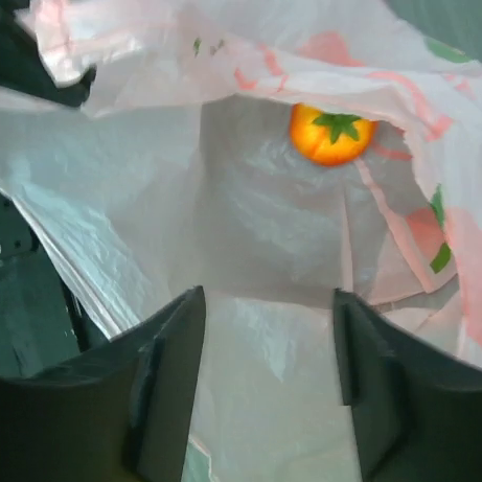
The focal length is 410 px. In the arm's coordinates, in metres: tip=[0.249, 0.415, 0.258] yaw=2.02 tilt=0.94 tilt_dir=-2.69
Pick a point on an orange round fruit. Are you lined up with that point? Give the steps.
Orange round fruit: at (331, 140)
Spot straight below the gripper: (275, 287)
Error right in the image ≈ 0.047 m
Error up in the image ≈ 0.124 m
Image right, in the arm's axes = (cos(yaw), sin(yaw)) = (cos(2.02), sin(2.02)) = (-0.434, 0.901)
Image up, in the arm's axes = (-sin(yaw), cos(yaw)) = (-0.901, -0.434)
Move = error right · image right + error up · image up = 0.047 · (-0.434, 0.901) + 0.124 · (-0.901, -0.434) = (-0.132, -0.011) m
New position = tip + move = (0.249, 0.415) + (-0.132, -0.011) = (0.117, 0.404) m
Length of the move = √((-0.132)² + (-0.011)²) = 0.132 m
Lined up (within 0.02 m)? 0.132 ≥ 0.02, so no
